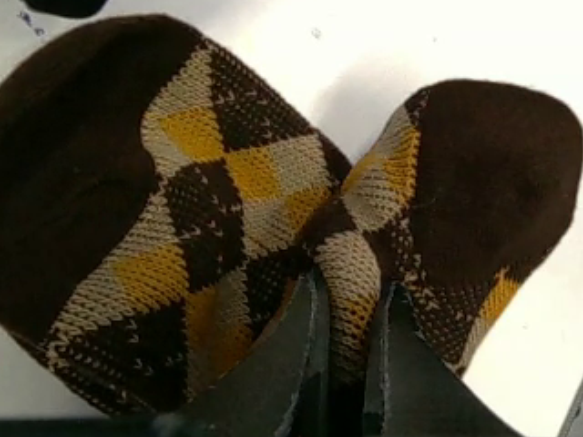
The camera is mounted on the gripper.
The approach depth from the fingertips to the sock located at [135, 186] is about 0.009 metres.
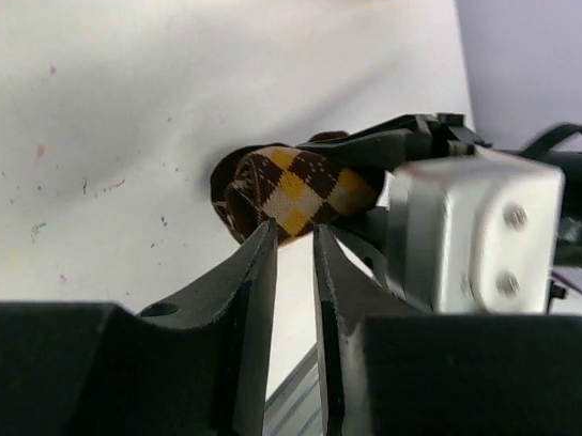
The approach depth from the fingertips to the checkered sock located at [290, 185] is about 0.056 metres.
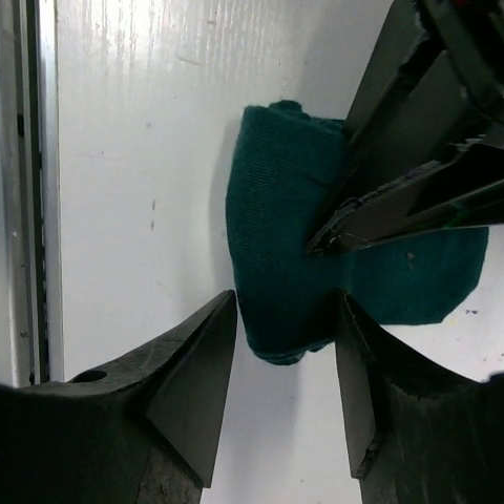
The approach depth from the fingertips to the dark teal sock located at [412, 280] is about 0.020 metres.
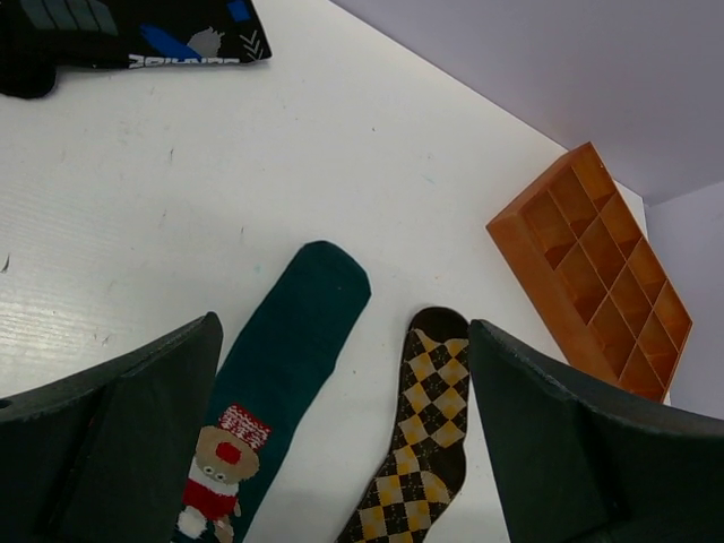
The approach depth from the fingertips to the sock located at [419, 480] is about 0.034 metres.
